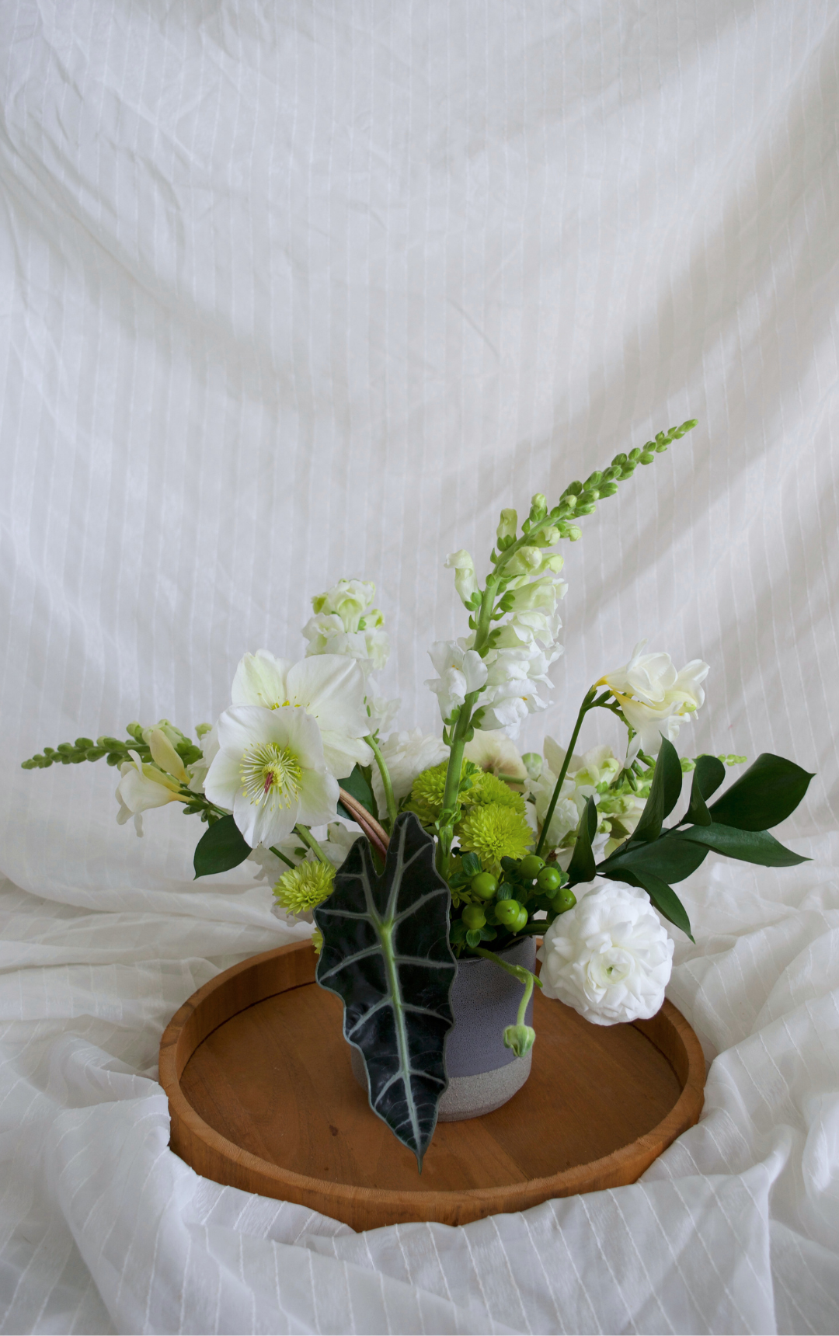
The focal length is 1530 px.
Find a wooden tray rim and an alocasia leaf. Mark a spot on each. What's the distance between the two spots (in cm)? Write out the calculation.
Wooden tray rim: at (408, 1197), depth ~ 91.2 cm
Alocasia leaf: at (395, 975), depth ~ 91.0 cm
Offset across the image ~ 13.3 cm
Depth offset = 91.2 - 91.0 = 0.2 cm
Total distance = sqrt(offset across the image**2 + depth offset**2) = sqrt(13.3**2 + 0.2**2) = 13.3 cm
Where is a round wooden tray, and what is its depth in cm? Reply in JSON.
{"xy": [353, 1163], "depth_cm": 98.3}
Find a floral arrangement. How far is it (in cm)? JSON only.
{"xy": [461, 806], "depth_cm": 98.8}
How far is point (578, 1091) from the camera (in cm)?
106.1
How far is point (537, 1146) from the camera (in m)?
0.997
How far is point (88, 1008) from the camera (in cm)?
119.8
